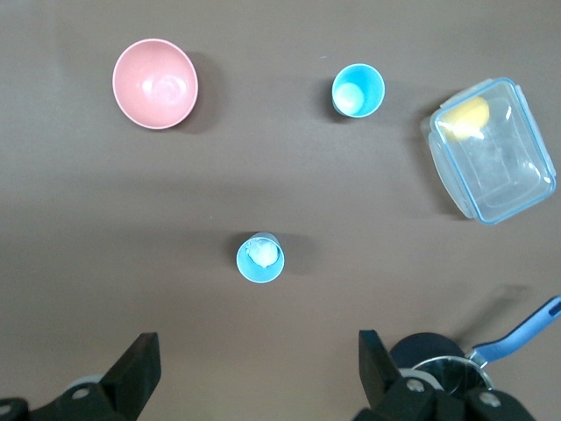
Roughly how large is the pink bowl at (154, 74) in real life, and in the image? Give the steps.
True span ≈ 13.5 cm
Opposite edges: (155, 39), (155, 128)
Apparent span = 128 − 39 = 89 px
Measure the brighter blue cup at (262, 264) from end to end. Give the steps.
True span ≈ 8.4 cm
Opposite edges: (249, 237), (271, 280)
Apparent span = √((271 − 249)² + (280 − 237)²) = 48 px
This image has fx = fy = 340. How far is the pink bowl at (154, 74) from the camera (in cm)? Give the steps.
Distance from the camera = focal length × true span ÷ apparent span = 340 × 13.5 ÷ 89 = 51.6 cm
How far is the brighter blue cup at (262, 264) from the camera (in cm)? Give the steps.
Distance from the camera = focal length × true span ÷ apparent span = 340 × 8.4 ÷ 48 = 59.5 cm
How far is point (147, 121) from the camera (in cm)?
55.2
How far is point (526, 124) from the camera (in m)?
0.512
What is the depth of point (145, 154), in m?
0.595
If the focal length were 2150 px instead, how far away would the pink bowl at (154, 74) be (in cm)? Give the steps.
Distance from the camera = focal length × true span ÷ apparent span = 2150 × 13.5 ÷ 89 = 326.1 cm
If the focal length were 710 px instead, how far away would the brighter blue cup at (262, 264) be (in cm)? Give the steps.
Distance from the camera = focal length × true span ÷ apparent span = 710 × 8.4 ÷ 48 = 124.2 cm
